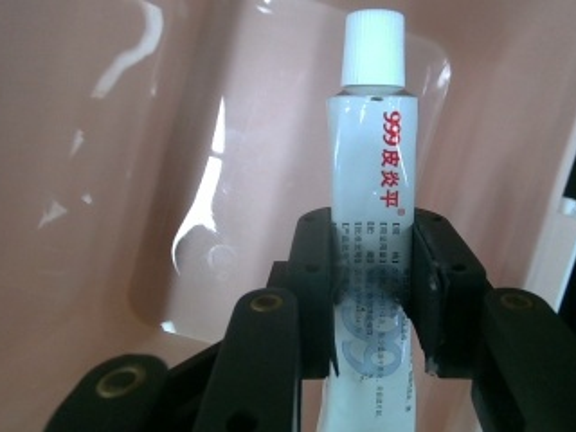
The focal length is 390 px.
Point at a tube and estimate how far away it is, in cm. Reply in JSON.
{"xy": [368, 404], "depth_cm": 10.0}
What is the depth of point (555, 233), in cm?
10.8
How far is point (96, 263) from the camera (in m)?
0.208
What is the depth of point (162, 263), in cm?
22.5
